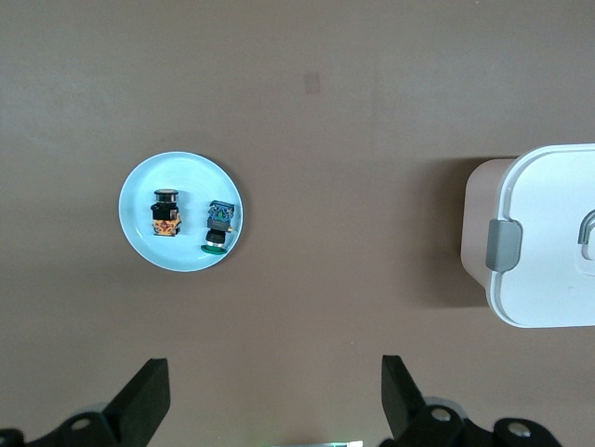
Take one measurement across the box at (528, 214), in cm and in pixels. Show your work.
Actual size ~ 22.3 cm
Edge pixels: (528, 153), (528, 327)
Apparent size = 327 - 153 = 174 px
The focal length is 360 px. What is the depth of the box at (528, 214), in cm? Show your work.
Distance from the camera = focal length * actual size / apparent size = 360 * 22.3 / 174 = 46.1 cm
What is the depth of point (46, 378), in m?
0.614
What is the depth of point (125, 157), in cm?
54.0
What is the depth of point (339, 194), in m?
0.568
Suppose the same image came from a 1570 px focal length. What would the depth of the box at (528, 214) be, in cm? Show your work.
Distance from the camera = focal length * actual size / apparent size = 1570 * 22.3 / 174 = 201.2 cm
